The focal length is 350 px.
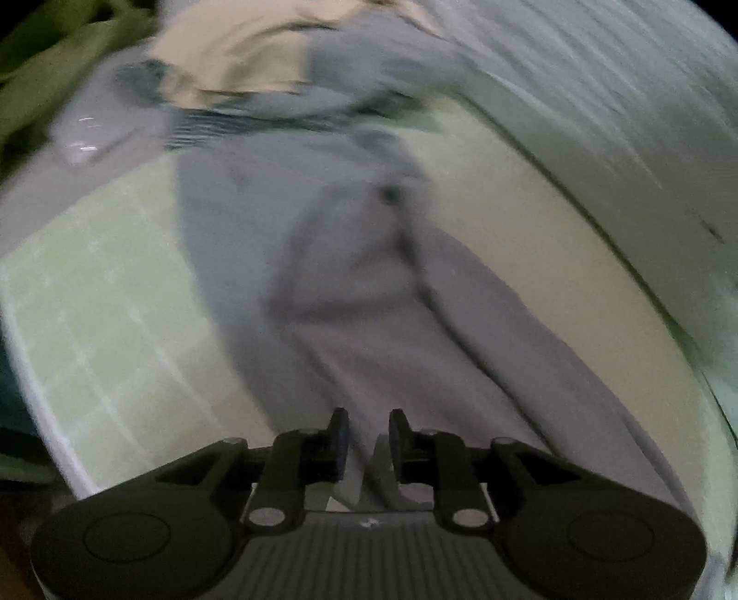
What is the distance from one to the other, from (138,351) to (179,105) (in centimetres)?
23.4

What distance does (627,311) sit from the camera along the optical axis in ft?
1.18

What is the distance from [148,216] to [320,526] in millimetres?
256

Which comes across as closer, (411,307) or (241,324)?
(241,324)

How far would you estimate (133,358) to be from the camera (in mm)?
173

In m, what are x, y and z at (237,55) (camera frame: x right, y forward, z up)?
(-0.119, 0.217, 0.253)

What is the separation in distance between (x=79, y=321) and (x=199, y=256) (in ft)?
0.32

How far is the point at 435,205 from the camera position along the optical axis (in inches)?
12.12

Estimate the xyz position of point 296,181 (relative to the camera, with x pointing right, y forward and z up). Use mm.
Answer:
(-62, 268, 131)

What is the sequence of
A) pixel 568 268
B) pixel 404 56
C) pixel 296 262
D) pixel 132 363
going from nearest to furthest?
pixel 132 363
pixel 296 262
pixel 404 56
pixel 568 268

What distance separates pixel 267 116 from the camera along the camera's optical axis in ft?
0.88

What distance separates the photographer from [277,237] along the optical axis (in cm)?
23.9

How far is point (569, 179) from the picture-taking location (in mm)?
410

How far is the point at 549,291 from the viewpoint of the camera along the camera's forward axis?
0.31 m

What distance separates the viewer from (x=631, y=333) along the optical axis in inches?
13.58

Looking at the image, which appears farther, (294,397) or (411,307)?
(411,307)

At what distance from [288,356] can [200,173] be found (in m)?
0.18

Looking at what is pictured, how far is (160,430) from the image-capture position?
0.535 feet

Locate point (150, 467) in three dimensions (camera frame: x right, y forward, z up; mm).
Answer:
(-121, 153, -73)

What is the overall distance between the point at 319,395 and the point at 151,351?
108 millimetres

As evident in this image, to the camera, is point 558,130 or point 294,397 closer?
point 294,397

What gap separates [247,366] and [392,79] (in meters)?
0.33

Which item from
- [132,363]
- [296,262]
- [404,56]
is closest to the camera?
[132,363]
